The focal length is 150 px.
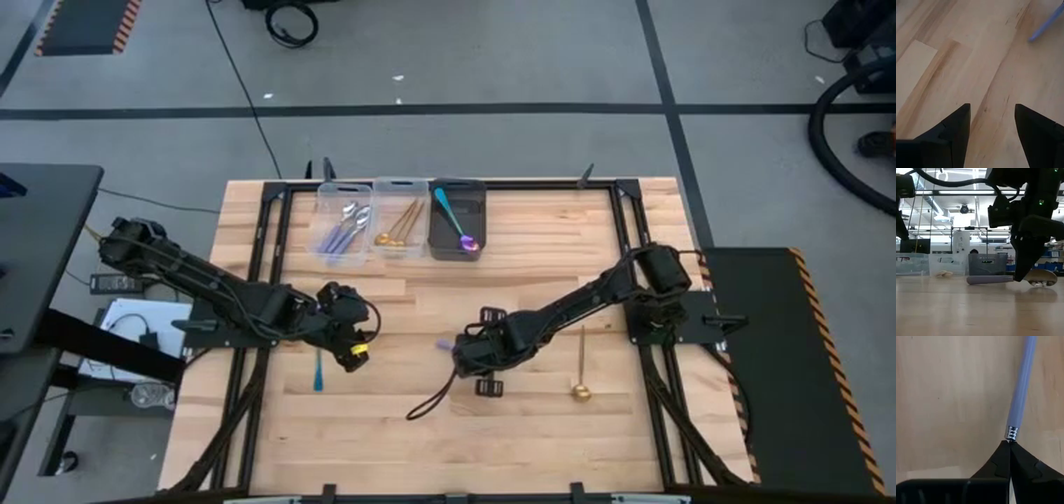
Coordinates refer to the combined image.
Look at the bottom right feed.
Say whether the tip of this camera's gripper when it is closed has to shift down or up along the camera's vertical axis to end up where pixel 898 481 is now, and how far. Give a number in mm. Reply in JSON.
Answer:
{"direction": "down", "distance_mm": 28}

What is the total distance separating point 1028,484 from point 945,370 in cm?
9.5

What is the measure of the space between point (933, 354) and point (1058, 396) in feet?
0.331

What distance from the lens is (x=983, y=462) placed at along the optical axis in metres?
0.121

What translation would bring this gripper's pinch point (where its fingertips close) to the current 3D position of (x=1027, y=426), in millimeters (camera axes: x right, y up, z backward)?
(15, 14, -11)

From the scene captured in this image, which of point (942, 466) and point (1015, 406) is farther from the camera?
point (942, 466)

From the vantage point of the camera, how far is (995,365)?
4.50 inches

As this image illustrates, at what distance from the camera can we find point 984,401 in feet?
0.383

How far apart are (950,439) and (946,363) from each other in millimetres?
57

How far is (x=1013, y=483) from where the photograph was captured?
0.087 m

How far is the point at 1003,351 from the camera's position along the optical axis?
113 millimetres

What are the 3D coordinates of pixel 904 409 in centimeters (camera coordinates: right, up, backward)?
(-5.5, 0.7, -11.8)

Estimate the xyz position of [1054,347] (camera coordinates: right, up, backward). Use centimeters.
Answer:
(5.8, 5.7, -11.2)

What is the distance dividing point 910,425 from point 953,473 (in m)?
0.049

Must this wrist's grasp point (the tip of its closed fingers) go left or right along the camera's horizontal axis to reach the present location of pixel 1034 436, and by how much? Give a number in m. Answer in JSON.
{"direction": "right", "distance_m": 0.022}

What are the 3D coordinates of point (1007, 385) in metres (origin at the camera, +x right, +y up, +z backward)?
(0.022, 0.027, -0.115)

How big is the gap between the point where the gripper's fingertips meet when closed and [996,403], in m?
0.035

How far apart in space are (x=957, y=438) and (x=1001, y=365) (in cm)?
6.6

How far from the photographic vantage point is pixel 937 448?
120 mm

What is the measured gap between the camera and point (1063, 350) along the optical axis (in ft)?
0.369

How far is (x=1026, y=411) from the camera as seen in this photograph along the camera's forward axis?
117 millimetres

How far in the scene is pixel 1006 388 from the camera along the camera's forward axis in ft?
0.379

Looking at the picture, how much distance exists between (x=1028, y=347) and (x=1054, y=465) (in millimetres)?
96

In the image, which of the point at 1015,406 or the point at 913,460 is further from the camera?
the point at 913,460
